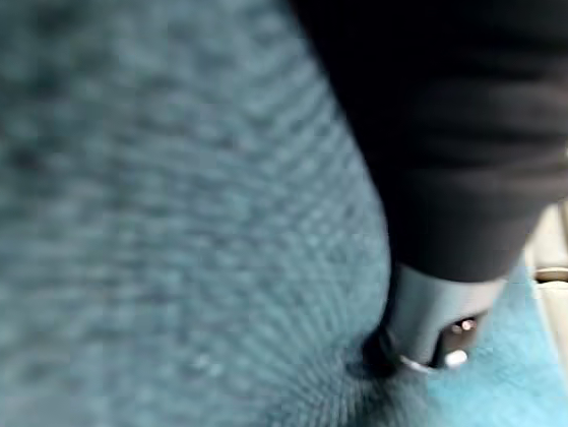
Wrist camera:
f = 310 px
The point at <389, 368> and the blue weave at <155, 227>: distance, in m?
0.066 meters
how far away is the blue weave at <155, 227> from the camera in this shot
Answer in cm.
7.2 centimeters
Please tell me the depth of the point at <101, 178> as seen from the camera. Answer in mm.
64 millimeters
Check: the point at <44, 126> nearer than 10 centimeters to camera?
yes
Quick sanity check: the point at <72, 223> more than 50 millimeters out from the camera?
yes
